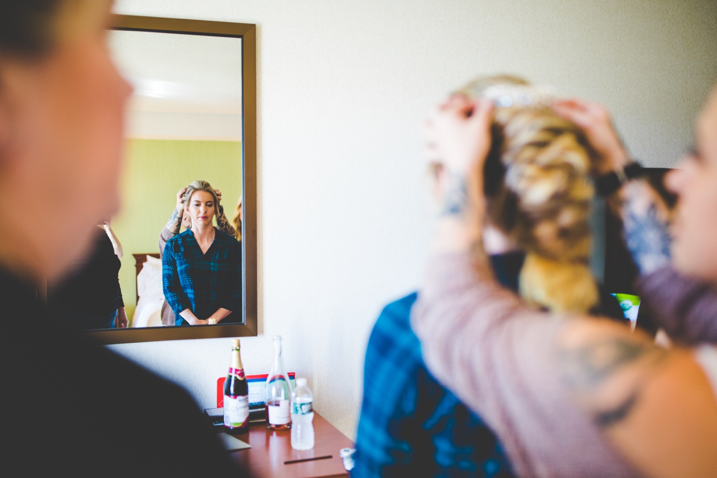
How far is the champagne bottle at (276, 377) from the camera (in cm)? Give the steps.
Edge pixels: (278, 336), (278, 430)
Real size ≈ 30.1 cm
Apparent size = 430 − 336 = 94 px
Focal length ≈ 520 px
Distance = focal length × real size ÷ apparent size = 520 × 30.1 ÷ 94 = 166.5 cm
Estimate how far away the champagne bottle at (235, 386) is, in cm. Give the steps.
Edge pixels: (234, 338), (237, 433)
Real size ≈ 28.7 cm
Apparent size = √((237 − 234)² + (433 − 338)²) = 95 px
Distance = focal length × real size ÷ apparent size = 520 × 28.7 ÷ 95 = 157.1 cm
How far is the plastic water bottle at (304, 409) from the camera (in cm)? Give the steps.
Edge pixels: (302, 378), (302, 450)
Real size ≈ 21.3 cm
Apparent size = 450 − 378 = 72 px
Distance = focal length × real size ÷ apparent size = 520 × 21.3 ÷ 72 = 153.8 cm
